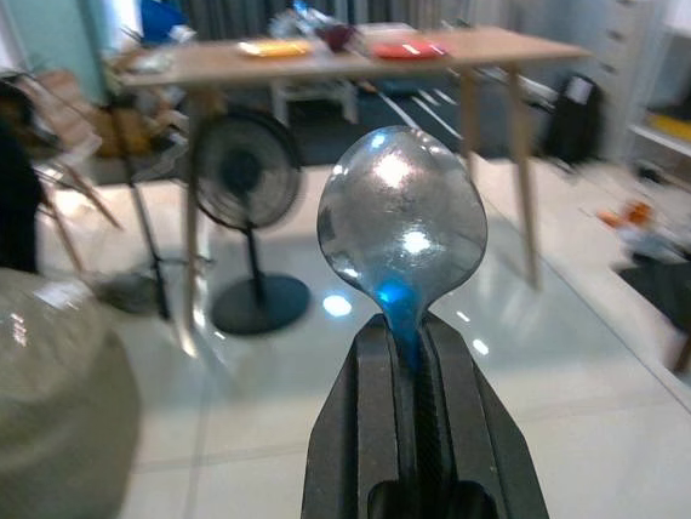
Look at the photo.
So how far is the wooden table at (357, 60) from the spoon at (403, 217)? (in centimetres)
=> approximately 110.1 cm
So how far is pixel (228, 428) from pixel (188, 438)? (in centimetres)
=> approximately 8.5 cm
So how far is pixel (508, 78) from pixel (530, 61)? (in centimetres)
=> approximately 12.6 cm
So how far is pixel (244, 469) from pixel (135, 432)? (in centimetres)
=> approximately 22.6 cm
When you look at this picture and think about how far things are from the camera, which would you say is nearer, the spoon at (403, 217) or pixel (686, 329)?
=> the spoon at (403, 217)
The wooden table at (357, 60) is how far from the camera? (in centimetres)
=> approximately 113.0 cm
